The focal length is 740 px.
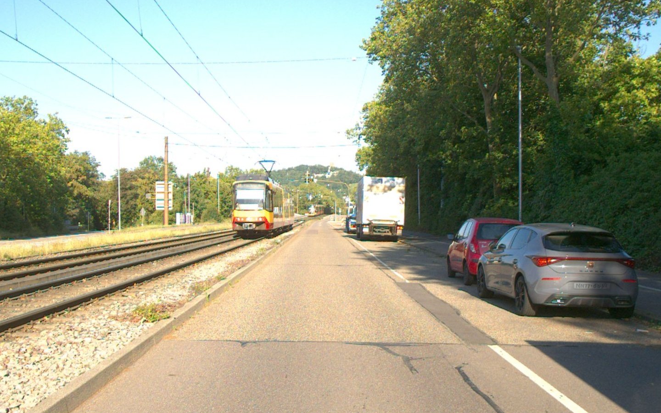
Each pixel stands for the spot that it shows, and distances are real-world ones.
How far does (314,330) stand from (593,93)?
70.8ft

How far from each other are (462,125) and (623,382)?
40419 mm

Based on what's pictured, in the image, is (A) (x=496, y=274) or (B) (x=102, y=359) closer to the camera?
(B) (x=102, y=359)

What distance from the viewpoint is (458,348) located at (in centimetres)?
865

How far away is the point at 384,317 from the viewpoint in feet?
36.5

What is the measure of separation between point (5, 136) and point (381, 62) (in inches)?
1225

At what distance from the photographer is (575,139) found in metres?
30.3

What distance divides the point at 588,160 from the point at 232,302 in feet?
59.7

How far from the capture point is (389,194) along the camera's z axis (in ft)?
149

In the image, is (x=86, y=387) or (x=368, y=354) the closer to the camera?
(x=86, y=387)

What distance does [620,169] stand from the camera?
79.3 ft

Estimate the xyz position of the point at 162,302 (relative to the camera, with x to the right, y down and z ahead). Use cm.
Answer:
(-266, 144, 1161)

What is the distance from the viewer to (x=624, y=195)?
22.4 metres

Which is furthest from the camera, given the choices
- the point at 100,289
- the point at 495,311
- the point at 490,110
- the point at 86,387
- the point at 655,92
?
the point at 490,110

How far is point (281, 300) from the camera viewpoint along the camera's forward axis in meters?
13.3

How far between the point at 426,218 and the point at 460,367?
56858 mm

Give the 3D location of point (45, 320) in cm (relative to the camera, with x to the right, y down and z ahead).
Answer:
(-388, 149, 995)

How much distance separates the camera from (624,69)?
103 ft

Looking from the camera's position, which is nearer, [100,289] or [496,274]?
[496,274]

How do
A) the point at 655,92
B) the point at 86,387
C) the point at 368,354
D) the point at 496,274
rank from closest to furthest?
the point at 86,387 < the point at 368,354 < the point at 496,274 < the point at 655,92

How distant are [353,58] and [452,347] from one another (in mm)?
26538

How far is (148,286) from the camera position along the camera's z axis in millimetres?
14808

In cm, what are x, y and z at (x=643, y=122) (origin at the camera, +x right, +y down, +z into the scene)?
(1396, -355, 3366)
